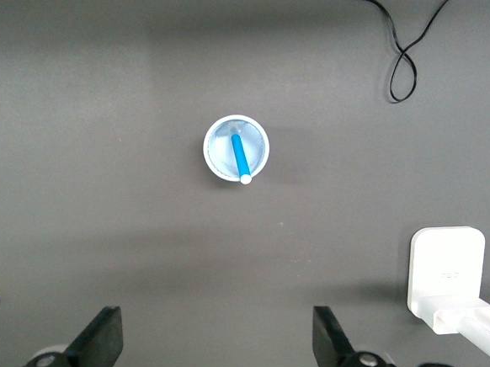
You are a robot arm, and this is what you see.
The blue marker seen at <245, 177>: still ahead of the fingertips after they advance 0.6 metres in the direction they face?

no

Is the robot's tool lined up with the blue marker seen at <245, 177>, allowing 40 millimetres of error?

no

